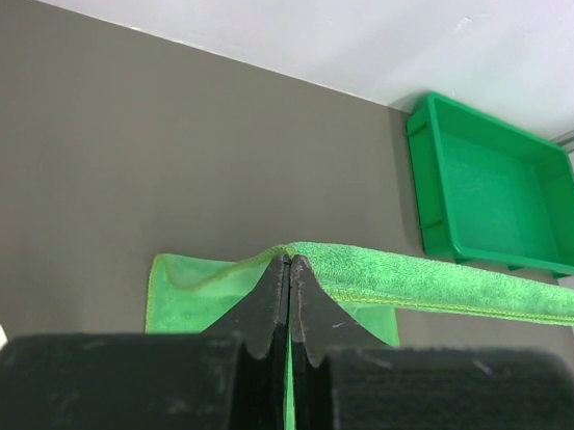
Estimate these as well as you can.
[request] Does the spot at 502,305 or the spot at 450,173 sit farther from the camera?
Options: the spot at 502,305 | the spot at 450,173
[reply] the spot at 450,173
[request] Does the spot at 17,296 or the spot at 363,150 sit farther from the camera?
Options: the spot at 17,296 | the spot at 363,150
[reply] the spot at 363,150
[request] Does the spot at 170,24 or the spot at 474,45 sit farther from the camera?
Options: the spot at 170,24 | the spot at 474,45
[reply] the spot at 474,45
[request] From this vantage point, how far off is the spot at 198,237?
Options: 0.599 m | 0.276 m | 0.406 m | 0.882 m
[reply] 0.406 m
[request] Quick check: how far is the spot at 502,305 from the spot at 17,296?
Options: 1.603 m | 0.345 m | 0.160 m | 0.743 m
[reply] 0.345 m
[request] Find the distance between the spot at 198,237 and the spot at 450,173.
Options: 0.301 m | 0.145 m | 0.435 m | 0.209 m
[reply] 0.435 m
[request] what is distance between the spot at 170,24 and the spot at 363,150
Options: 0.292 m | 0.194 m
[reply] 0.292 m
